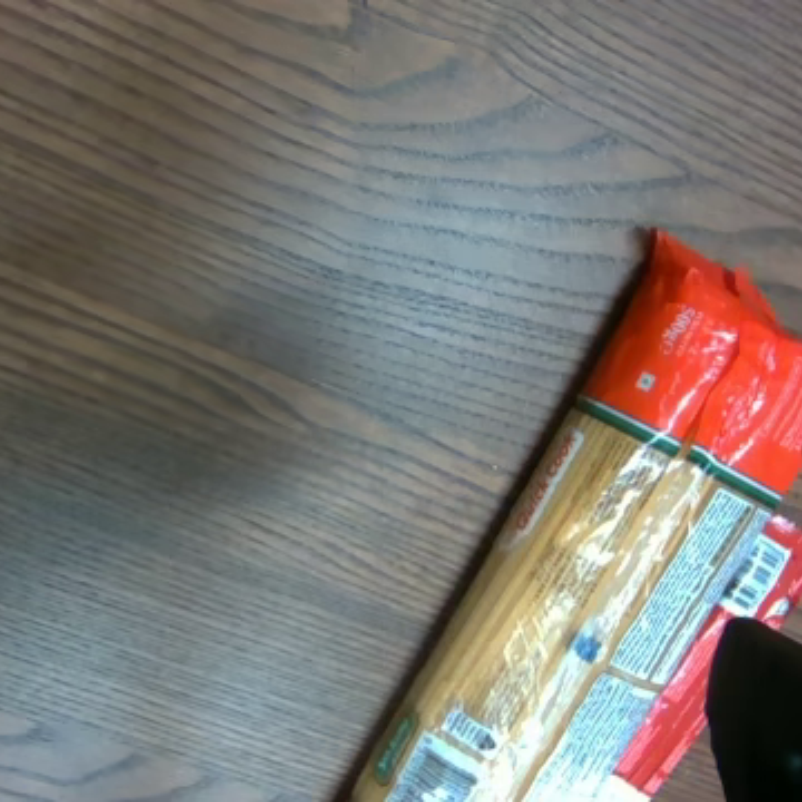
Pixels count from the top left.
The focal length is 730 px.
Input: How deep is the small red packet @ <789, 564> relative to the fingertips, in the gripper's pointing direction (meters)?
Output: 0.162 m
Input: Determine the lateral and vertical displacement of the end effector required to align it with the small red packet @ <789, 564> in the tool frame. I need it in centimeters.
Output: Right 19.2 cm, down 11.4 cm
